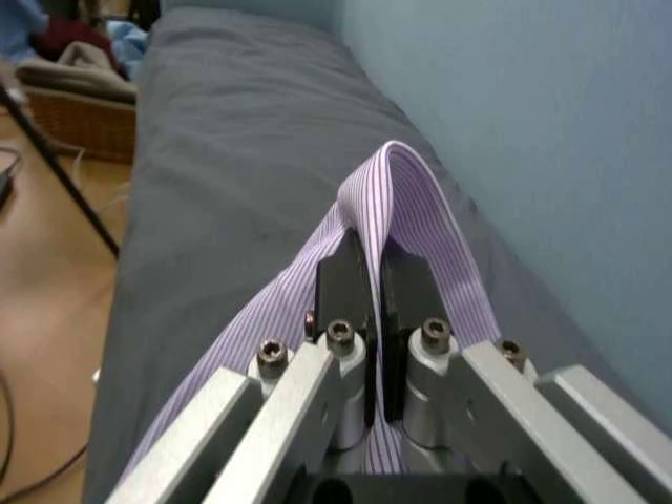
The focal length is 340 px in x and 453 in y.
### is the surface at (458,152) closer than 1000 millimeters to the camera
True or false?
true

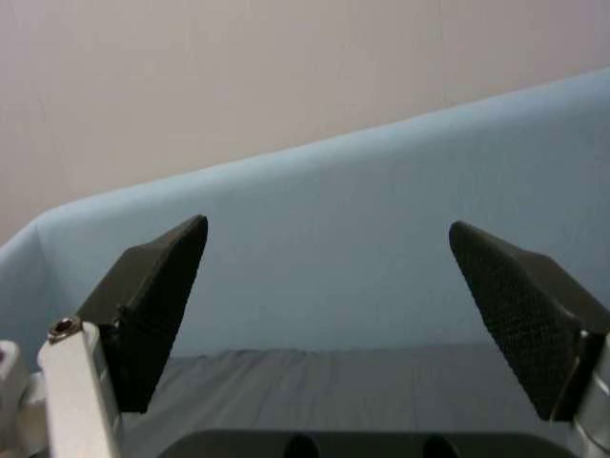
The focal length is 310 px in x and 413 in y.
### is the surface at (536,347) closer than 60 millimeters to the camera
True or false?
false

